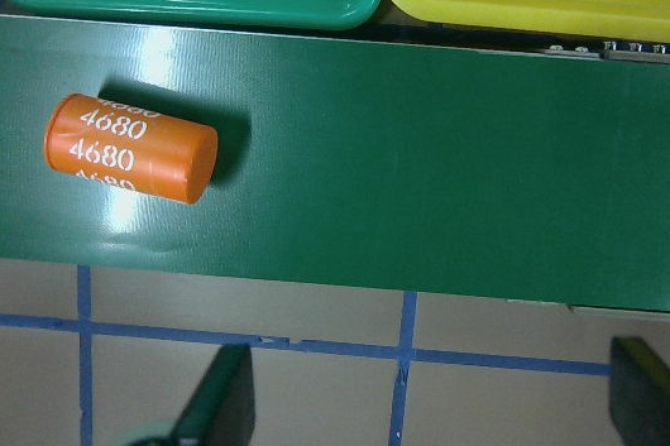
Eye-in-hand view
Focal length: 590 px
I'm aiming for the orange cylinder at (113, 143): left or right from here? Left.
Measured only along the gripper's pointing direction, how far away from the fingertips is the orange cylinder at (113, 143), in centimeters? About 17.2 centimeters.
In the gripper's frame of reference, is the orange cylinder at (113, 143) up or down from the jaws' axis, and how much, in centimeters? 3.9 centimeters up.
